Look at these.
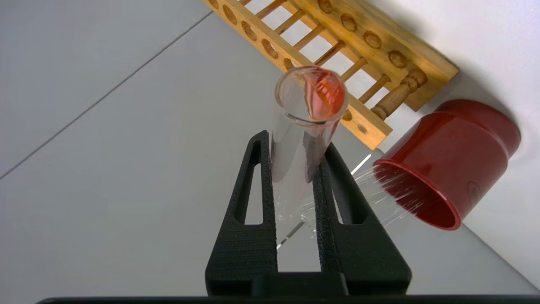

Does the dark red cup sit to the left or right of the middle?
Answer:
right
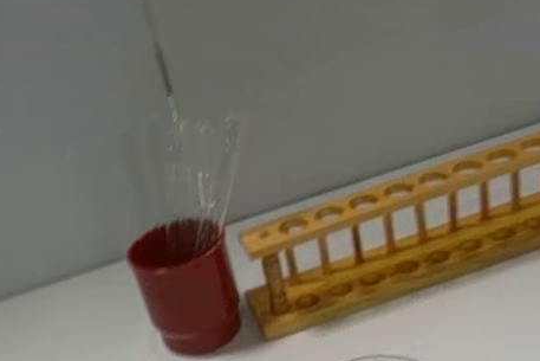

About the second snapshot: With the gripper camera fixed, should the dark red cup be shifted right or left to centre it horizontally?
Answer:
right
